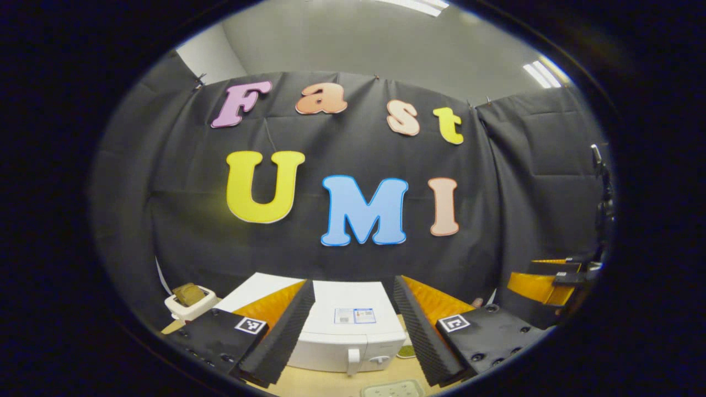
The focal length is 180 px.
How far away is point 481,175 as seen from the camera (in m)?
0.81

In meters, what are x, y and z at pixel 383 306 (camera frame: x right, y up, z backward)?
(0.075, -0.294, -0.361)

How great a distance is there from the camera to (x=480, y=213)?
76.5cm

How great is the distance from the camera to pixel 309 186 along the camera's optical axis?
682mm

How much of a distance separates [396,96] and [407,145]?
1.192 ft

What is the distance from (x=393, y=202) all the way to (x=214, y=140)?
89.8 cm

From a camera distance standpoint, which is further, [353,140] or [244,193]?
[353,140]

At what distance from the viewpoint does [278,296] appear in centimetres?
10.5

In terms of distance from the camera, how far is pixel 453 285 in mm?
700

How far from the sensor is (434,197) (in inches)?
30.21

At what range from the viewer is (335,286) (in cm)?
46.8

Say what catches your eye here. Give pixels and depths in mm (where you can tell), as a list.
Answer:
- white microwave (353, 331): 265 mm
- white toaster (190, 300)

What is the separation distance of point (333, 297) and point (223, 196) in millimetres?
612

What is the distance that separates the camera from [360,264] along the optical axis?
2.258 feet

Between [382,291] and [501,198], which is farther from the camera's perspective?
[501,198]

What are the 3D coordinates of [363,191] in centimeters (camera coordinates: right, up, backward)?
(4.2, 4.7, -72.2)

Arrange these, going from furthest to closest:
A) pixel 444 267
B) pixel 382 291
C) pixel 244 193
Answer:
pixel 444 267 > pixel 244 193 > pixel 382 291

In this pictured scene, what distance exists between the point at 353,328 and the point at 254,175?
0.69 m
